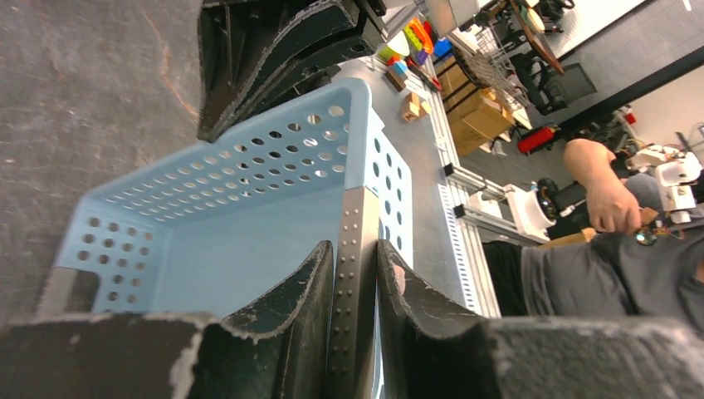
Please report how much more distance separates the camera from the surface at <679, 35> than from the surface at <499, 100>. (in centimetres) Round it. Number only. 62
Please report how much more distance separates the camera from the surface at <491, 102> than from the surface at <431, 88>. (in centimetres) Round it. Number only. 137
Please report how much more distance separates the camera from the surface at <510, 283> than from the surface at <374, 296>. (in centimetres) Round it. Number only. 95
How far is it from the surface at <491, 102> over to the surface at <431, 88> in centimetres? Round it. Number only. 156
